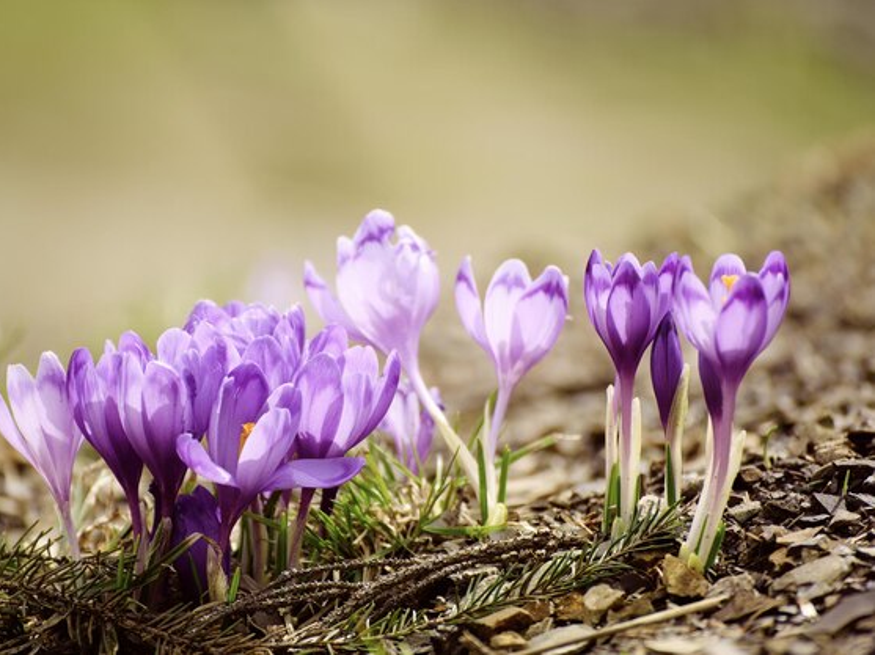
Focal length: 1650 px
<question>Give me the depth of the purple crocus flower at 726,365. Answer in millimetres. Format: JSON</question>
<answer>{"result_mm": 512}</answer>
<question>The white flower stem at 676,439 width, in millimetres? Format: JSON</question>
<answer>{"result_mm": 5}</answer>
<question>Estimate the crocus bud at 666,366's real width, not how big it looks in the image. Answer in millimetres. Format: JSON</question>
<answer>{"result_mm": 10}</answer>
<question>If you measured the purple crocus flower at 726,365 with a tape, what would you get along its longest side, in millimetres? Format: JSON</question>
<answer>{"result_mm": 97}</answer>
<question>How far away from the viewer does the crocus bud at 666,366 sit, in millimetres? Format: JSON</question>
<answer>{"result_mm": 537}</answer>
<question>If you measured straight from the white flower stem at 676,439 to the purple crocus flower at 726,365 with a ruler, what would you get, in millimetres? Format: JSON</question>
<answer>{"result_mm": 41}</answer>
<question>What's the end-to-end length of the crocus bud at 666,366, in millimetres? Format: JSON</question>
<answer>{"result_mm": 38}</answer>
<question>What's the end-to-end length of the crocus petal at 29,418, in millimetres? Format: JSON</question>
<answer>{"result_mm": 43}</answer>
